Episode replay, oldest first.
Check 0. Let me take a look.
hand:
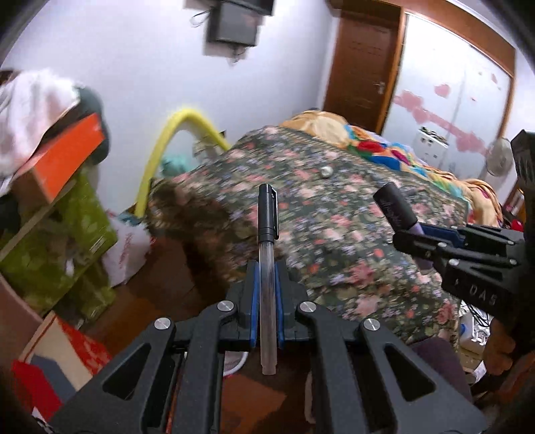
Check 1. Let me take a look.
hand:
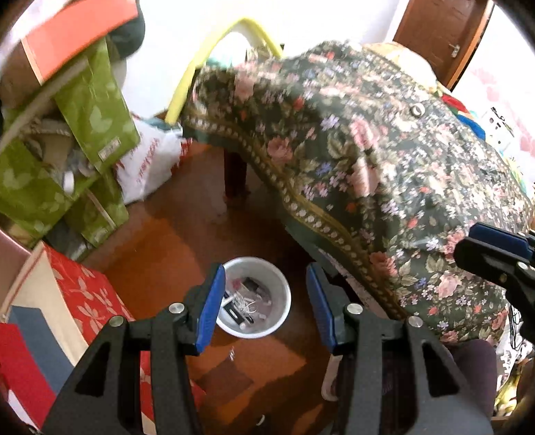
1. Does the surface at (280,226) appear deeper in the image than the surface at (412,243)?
yes
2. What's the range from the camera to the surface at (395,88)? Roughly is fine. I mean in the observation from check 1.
46 cm
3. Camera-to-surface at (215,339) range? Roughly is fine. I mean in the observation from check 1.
53 cm
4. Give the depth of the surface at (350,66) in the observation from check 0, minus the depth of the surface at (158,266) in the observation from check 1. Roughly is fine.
152 cm
